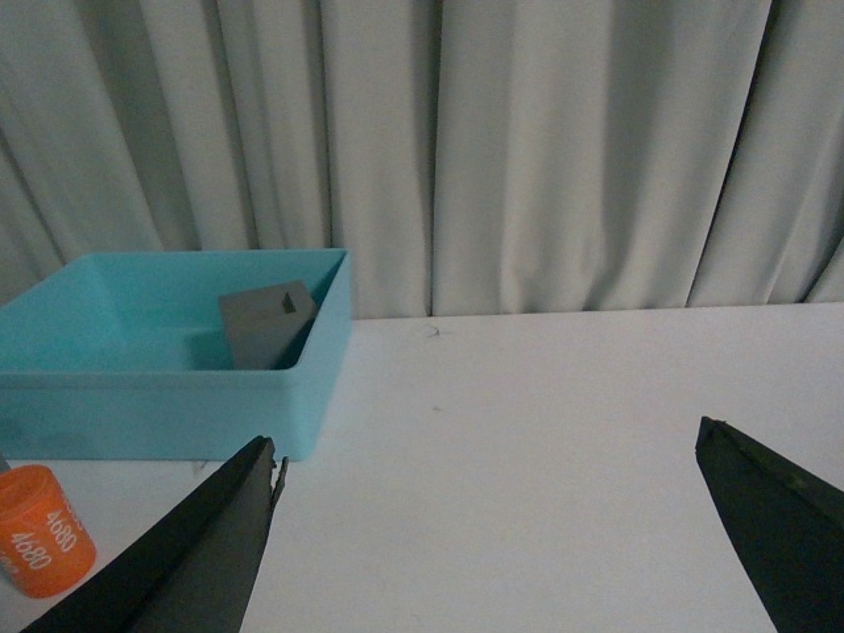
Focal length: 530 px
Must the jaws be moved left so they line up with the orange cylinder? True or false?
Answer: true
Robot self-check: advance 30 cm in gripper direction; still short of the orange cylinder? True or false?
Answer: false
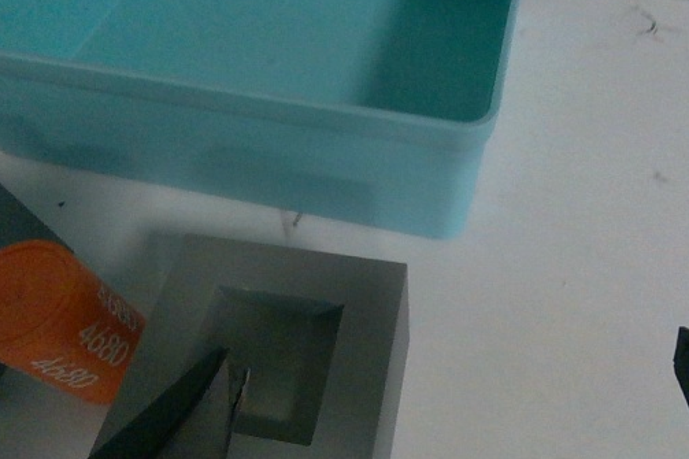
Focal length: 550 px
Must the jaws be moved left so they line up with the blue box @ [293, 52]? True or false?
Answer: true
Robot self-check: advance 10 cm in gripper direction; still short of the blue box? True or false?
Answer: true
